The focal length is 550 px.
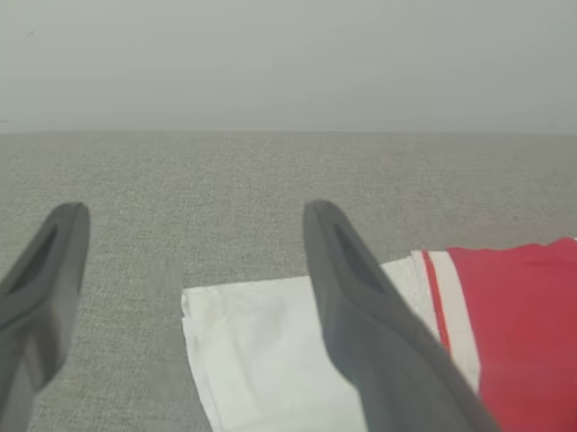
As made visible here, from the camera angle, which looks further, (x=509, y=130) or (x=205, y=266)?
(x=509, y=130)

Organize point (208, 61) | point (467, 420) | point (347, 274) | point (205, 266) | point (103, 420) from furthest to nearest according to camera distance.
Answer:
point (208, 61) → point (205, 266) → point (103, 420) → point (347, 274) → point (467, 420)

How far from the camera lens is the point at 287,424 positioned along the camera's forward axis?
0.700 ft

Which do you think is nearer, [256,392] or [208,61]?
[256,392]

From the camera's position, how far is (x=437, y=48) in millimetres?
577

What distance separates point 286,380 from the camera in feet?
0.746

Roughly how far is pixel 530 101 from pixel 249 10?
31.9 centimetres

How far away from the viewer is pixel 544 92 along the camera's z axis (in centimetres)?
60.6

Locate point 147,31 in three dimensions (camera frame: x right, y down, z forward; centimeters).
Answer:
(-15.4, -20.1, 56.3)

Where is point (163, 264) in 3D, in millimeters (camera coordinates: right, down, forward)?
(-69, 26, 294)

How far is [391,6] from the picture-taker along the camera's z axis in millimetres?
552

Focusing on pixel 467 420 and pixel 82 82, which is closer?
pixel 467 420

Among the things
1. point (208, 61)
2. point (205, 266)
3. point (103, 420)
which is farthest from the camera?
point (208, 61)

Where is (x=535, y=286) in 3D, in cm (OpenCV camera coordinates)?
(11.1, 3.2, 26.5)

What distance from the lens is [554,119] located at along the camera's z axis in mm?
624

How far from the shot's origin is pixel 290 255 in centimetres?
30.2

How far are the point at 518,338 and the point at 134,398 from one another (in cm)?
16.0

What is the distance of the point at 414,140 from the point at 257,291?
22.5cm

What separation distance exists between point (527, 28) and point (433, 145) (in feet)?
0.760

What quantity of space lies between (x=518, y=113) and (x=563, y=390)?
1.531 feet

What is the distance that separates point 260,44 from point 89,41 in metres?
0.190

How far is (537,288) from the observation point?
0.264 m

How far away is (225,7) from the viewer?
21.64 inches
